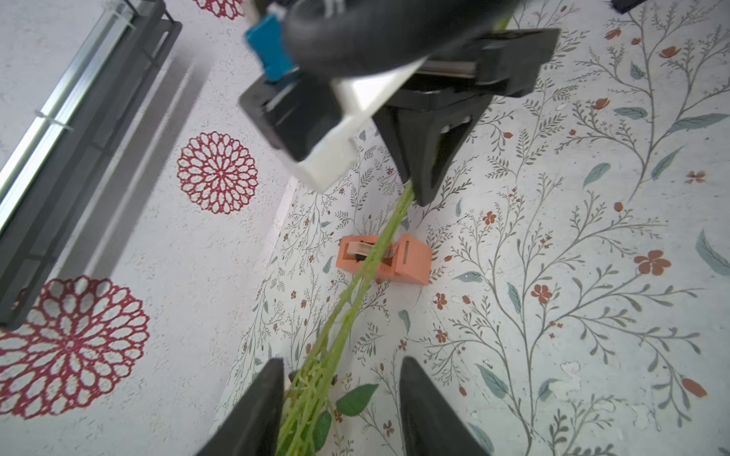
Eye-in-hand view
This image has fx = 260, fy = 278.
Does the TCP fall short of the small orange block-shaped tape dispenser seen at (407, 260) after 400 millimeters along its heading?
No
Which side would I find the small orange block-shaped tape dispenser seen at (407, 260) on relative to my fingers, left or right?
right
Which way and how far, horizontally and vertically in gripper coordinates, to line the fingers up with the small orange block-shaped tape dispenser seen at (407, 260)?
68 millimeters to the right / 76 millimeters down
